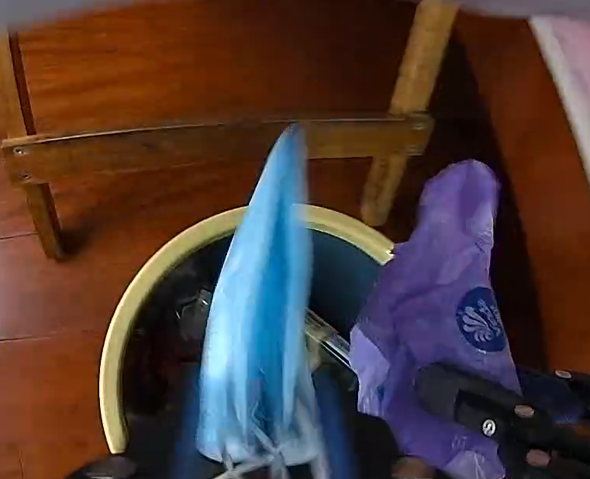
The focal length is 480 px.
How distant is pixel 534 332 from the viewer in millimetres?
545

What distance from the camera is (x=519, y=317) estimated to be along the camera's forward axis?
572 mm

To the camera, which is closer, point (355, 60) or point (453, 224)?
point (453, 224)

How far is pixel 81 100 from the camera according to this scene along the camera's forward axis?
1.791 feet

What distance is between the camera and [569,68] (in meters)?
0.375

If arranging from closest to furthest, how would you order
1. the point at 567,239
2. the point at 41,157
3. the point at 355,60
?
the point at 41,157 < the point at 567,239 < the point at 355,60

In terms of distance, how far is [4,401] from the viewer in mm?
448

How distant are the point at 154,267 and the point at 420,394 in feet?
0.605

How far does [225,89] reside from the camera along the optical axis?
0.604 meters

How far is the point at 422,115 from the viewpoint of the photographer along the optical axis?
18.49 inches

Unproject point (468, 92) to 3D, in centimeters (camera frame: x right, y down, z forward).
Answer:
(27.9, -23.4, 70.3)

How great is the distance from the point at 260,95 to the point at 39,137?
0.322 meters

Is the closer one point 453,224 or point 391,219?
point 453,224

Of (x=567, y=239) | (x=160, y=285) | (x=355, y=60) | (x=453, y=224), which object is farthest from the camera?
(x=355, y=60)

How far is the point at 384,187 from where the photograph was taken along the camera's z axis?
1.787 feet

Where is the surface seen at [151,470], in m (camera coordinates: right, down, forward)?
(-0.026, 0.043, 0.079)

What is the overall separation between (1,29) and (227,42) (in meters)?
0.597

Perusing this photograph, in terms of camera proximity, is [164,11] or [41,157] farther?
[164,11]

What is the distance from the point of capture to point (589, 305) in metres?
0.402

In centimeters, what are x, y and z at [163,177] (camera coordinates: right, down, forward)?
(-15.6, -7.5, 55.1)

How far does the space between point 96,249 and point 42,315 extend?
100 millimetres

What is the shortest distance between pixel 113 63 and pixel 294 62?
0.816 feet

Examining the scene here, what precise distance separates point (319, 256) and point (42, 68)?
1.498ft
